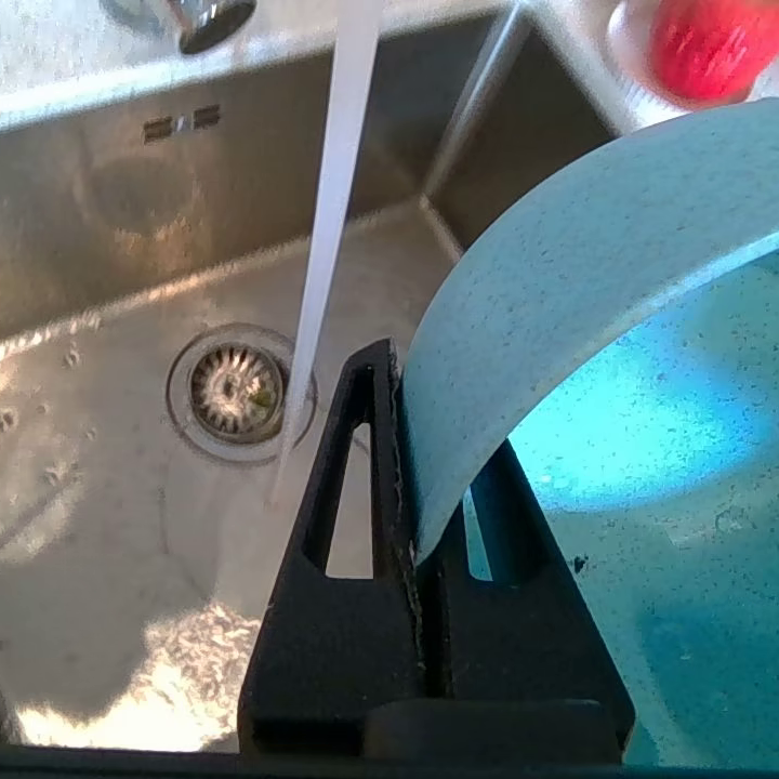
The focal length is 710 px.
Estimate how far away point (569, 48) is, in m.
0.450
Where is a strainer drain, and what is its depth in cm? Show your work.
Position in the image: (226, 382)
Opposite edges: (218, 456), (234, 324)
Size in pixels = sqrt((234 - 218)**2 + (456 - 324)**2) = 133 px
Real size ~ 10.5 cm
Distance from the camera = focal length * real size / size in pixels = 710 * 10.5 / 133 = 56.1 cm
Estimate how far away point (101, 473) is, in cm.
49.0
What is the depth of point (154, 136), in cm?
40.6
